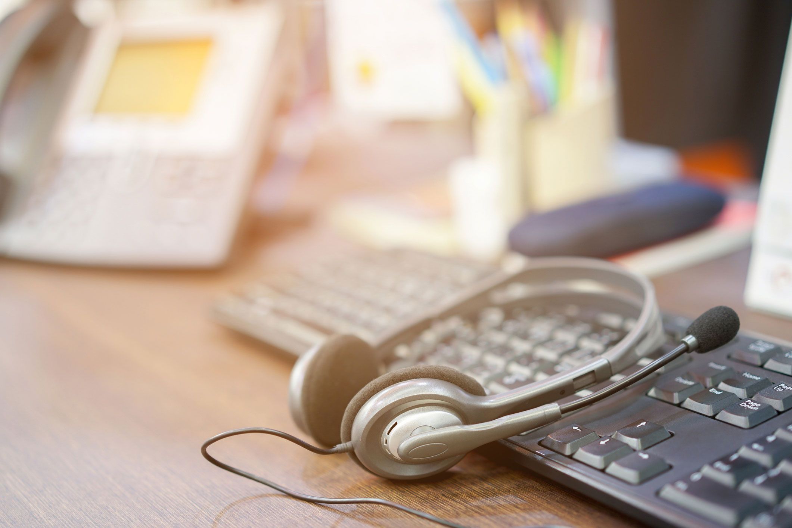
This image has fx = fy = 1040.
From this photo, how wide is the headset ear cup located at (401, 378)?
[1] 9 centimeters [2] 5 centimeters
2
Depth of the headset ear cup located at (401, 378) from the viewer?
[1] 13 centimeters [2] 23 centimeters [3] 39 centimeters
3
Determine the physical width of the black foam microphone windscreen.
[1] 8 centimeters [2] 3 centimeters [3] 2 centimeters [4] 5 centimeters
3
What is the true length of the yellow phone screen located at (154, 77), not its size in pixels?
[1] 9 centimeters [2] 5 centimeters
1
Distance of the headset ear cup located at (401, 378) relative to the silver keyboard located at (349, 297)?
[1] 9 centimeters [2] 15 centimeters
2
